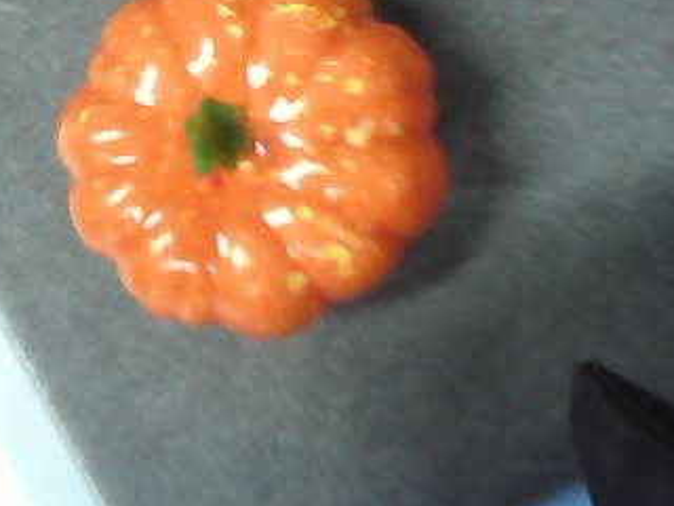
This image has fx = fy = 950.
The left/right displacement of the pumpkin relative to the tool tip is 0.5 centimetres to the right.
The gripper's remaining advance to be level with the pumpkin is 7.4 centimetres.
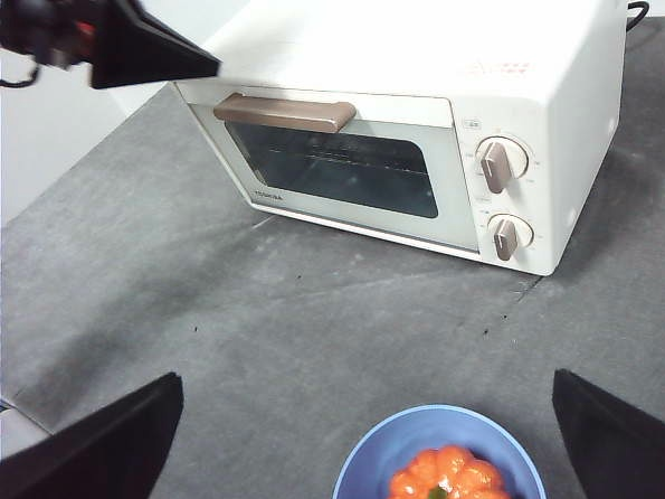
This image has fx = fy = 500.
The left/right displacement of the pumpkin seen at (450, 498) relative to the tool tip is 5.1 centimetres to the right.
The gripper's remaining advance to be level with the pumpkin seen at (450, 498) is 13.6 centimetres.
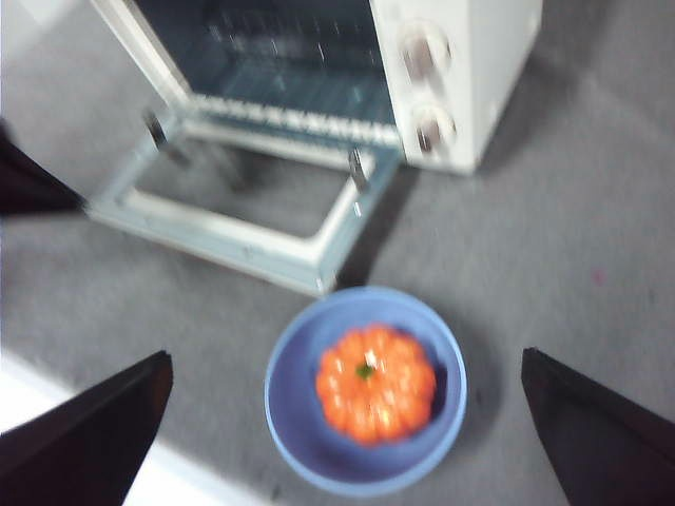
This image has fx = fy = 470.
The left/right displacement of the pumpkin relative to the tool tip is 1.8 centimetres to the right.
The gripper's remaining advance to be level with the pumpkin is 15.5 centimetres.
